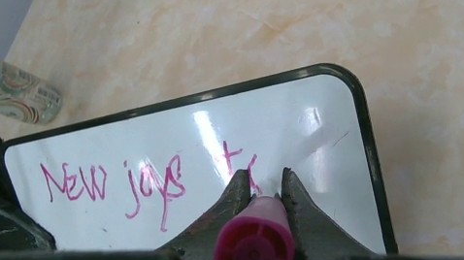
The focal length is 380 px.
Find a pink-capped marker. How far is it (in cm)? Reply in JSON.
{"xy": [254, 249], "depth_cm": 7.2}
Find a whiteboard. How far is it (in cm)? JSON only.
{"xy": [120, 181], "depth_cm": 26.4}
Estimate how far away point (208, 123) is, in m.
0.223
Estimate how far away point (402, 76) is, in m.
0.327
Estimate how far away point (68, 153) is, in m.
0.278
